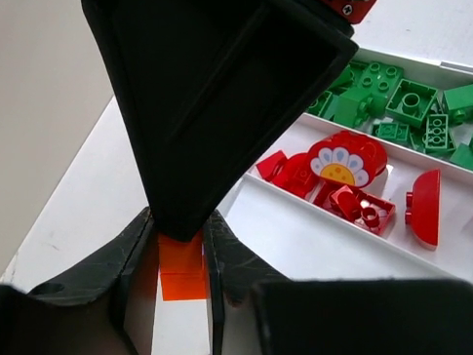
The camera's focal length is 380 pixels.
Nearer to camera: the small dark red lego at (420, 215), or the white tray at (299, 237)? That's the small dark red lego.
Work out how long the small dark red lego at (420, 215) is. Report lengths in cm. 5.7 cm end to end.
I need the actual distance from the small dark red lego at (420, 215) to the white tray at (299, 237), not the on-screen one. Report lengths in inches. The distance is about 4.3 in.
